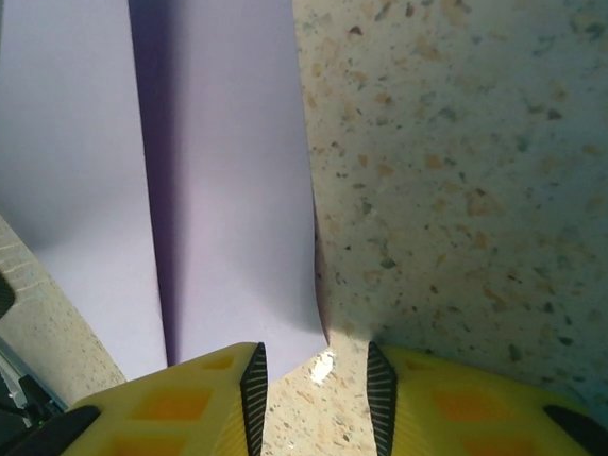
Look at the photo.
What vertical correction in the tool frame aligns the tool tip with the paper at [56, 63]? 5.4 cm up
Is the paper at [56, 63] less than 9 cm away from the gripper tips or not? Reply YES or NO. NO
